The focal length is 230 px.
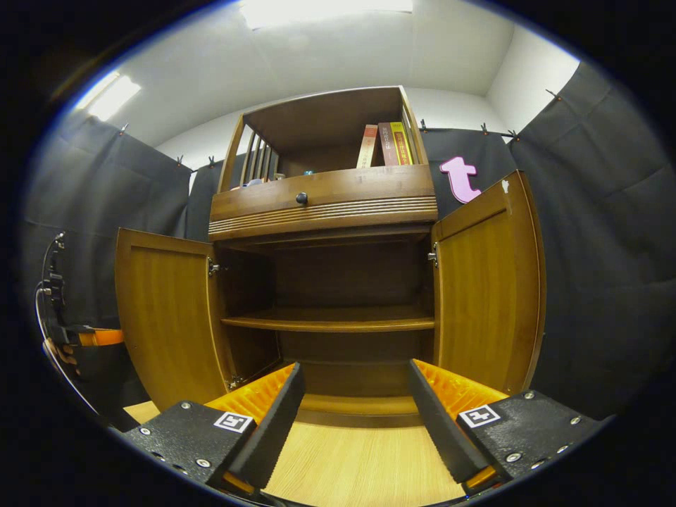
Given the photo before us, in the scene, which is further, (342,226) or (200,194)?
(200,194)

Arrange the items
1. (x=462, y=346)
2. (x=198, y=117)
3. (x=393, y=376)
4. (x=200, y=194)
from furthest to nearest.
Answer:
(x=198, y=117), (x=200, y=194), (x=393, y=376), (x=462, y=346)

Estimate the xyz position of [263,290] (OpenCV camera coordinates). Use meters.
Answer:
(-0.295, 0.163, 0.841)

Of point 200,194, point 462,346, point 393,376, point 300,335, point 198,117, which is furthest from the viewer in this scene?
point 198,117

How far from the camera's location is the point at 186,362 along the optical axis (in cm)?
45.4

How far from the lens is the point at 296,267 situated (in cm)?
95.5

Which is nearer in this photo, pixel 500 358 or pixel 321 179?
pixel 500 358

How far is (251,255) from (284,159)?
646 mm

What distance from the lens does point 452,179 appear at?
99.8cm

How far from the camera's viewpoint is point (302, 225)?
1.646ft

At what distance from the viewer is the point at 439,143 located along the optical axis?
106.6cm

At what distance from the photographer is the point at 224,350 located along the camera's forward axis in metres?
0.55

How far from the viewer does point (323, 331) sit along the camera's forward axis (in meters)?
0.49

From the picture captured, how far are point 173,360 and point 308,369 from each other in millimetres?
551

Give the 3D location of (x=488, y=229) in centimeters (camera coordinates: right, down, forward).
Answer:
(19.1, -3.7, 24.1)

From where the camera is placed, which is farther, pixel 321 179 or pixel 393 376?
pixel 393 376

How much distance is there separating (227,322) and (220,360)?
0.14m

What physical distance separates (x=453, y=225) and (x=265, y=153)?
1.01 metres

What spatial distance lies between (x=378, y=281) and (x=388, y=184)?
497 millimetres

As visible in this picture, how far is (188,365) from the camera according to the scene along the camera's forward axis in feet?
1.50

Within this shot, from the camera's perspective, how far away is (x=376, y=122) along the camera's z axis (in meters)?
0.81

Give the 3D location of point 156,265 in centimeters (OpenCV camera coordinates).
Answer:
(-44.4, 3.0, 41.9)

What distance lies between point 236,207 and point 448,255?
1.711ft
